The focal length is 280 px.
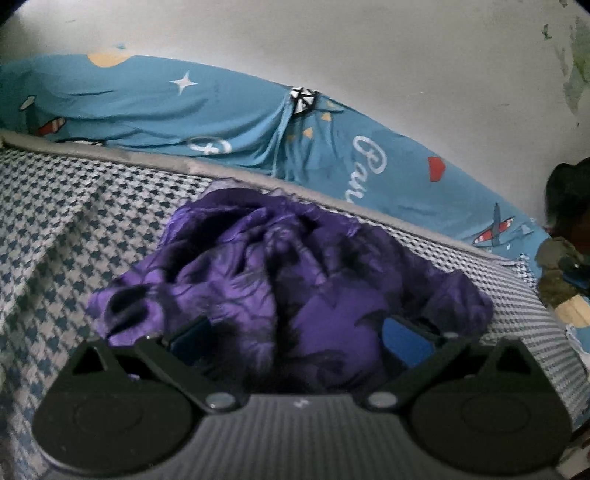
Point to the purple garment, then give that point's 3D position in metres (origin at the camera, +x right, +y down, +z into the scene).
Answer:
(287, 266), at (-0.011, 0.009, 0.211)

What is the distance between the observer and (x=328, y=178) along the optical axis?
485 millimetres

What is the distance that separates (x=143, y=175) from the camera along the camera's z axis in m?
0.349

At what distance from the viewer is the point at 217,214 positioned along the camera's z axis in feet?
0.911

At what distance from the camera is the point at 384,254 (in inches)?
14.10

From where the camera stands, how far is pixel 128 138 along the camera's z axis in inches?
14.64

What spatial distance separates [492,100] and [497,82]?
58 mm

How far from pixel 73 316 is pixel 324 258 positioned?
8.87 inches

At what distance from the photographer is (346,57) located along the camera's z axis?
447 millimetres

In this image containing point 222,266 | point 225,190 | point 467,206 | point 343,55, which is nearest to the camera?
point 222,266

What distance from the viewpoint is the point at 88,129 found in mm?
336

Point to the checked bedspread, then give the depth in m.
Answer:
(73, 229), 0.226 m

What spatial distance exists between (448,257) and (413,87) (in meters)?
0.385

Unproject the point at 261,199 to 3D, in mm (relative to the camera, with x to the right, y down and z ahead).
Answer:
(-46, -65, 321)

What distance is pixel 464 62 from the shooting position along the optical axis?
457 millimetres

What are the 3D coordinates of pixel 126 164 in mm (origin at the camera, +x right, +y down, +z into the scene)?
(-280, -143, 362)

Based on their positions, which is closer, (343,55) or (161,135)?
(161,135)

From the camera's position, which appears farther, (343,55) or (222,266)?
(343,55)

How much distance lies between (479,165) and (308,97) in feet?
1.751
